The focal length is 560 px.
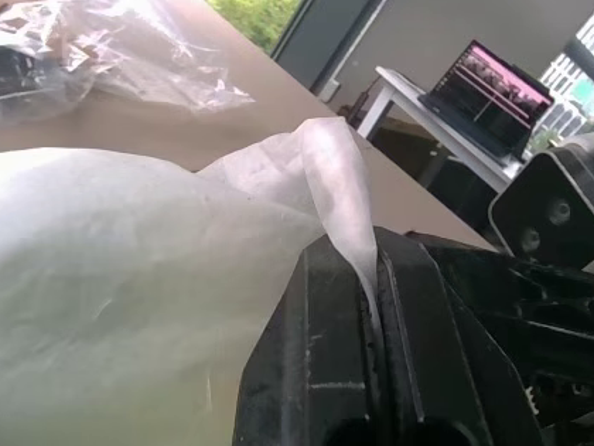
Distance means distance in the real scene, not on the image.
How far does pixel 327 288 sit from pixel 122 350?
0.107ft

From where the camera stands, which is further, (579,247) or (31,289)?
(579,247)

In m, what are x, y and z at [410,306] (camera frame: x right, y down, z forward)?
(0.014, 0.010, 0.069)

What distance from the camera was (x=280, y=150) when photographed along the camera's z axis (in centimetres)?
10.2

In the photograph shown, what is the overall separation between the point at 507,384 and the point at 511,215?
120 millimetres

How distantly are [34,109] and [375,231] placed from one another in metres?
0.273

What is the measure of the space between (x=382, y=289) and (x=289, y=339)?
0.048 feet

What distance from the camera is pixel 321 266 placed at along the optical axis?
0.255ft

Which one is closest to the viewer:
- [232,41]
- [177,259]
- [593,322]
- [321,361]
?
[321,361]

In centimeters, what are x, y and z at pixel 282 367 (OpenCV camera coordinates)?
(-0.2, 1.7, 6.5)

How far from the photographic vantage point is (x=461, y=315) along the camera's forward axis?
7.1 cm

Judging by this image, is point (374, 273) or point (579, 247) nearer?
point (374, 273)

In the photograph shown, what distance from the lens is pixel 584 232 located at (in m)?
0.158

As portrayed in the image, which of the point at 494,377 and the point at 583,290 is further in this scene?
the point at 583,290

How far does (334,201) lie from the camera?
0.290ft

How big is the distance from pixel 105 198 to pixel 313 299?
38mm

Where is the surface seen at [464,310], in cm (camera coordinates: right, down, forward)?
(2.1, 1.1, 7.1)

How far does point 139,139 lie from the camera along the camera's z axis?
351mm

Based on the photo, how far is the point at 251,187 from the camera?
97 mm

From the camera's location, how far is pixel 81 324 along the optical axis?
0.080 meters

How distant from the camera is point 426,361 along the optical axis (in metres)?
0.063

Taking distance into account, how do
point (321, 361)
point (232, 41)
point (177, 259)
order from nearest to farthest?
point (321, 361) < point (177, 259) < point (232, 41)

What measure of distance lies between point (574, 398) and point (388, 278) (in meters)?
0.073
